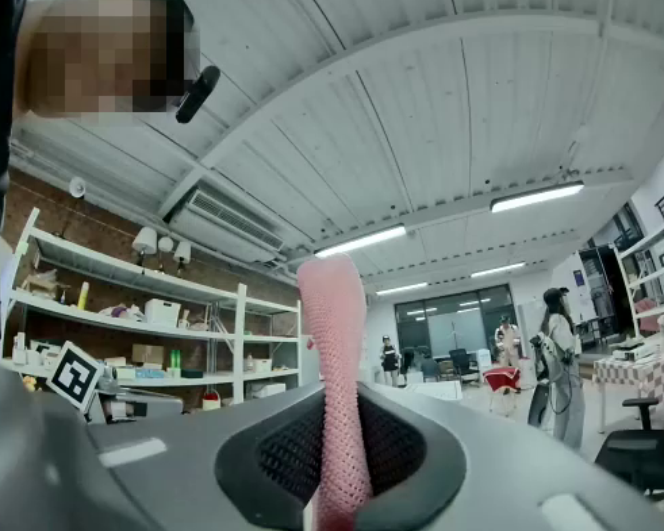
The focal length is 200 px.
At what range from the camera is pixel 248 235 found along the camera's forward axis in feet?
7.79

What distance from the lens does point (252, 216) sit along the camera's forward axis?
7.917 ft

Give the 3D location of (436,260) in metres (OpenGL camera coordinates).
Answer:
(2.129, 0.129, -3.884)

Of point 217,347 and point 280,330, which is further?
point 280,330

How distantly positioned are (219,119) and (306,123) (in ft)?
2.23

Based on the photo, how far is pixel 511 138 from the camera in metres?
1.35

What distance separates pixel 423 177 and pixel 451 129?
597 millimetres

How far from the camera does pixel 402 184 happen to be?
2.05m

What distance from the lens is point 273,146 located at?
1.63 meters

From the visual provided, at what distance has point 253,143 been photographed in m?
1.58

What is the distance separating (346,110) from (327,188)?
2.846ft

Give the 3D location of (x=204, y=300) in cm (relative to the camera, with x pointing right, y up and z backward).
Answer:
(-154.0, -40.6, -225.4)

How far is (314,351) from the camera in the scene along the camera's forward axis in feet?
9.94

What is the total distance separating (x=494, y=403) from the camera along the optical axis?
7.843ft

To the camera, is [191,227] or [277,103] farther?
[191,227]

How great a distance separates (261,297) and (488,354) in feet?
16.48

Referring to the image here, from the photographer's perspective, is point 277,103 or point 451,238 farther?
point 451,238
